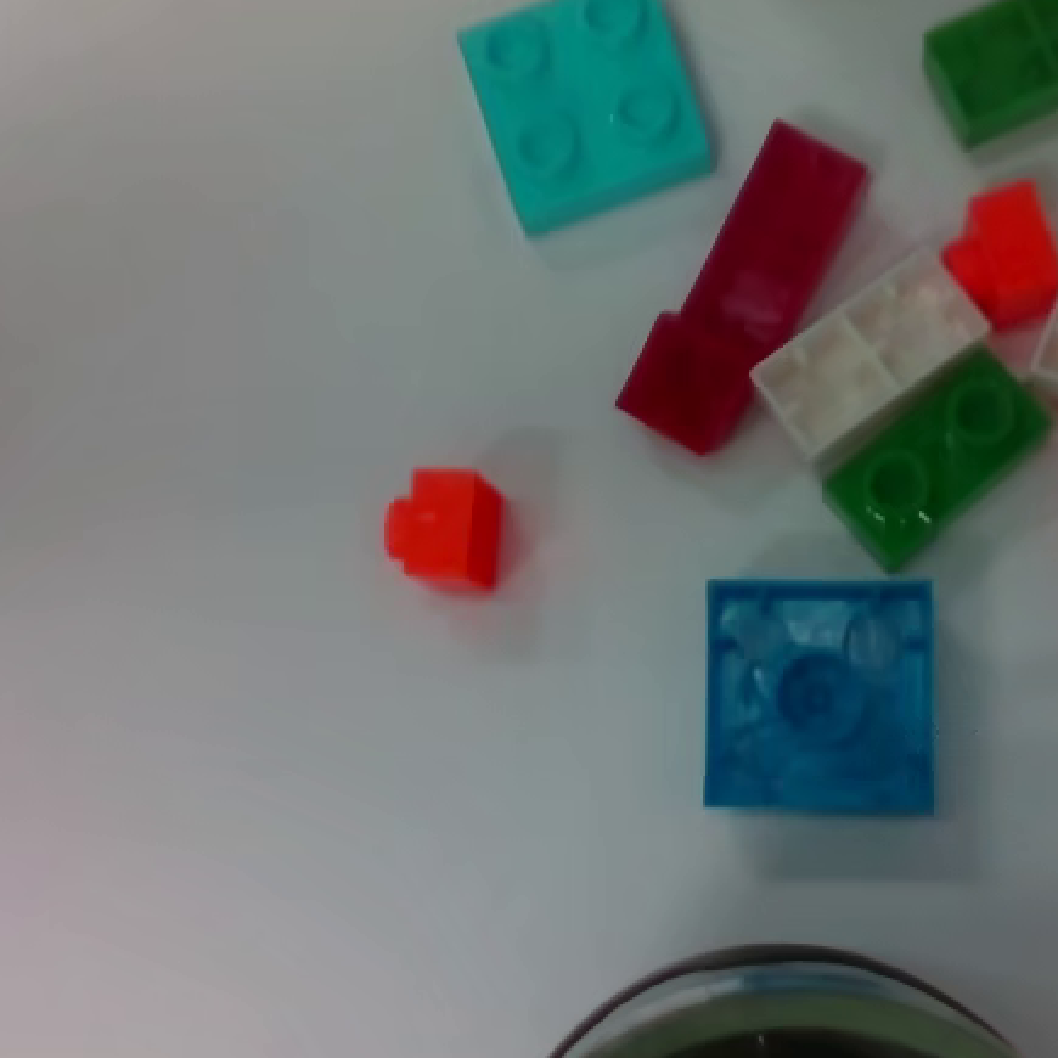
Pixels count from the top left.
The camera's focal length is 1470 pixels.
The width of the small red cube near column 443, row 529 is 1.7 centimetres.
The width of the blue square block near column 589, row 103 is 3.1 centimetres.
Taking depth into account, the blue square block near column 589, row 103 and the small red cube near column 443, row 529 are 6.8 centimetres apart.
